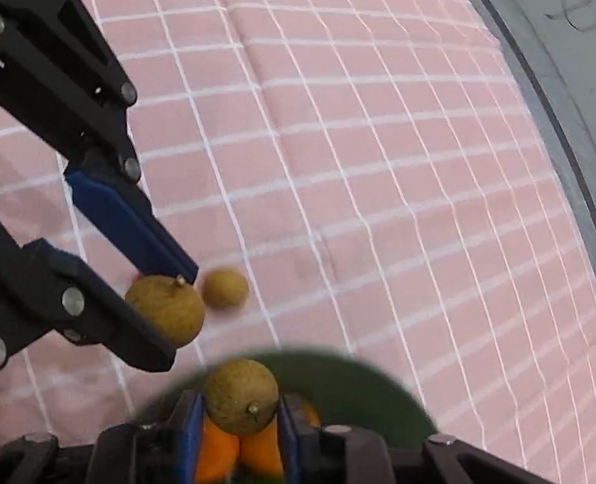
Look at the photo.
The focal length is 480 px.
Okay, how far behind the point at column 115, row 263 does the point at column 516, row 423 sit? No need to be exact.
Roughly 10 centimeters

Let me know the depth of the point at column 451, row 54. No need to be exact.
Roughly 46 centimeters

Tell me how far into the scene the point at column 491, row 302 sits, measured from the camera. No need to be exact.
Roughly 38 centimeters

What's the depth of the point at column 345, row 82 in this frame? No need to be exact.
Roughly 38 centimeters

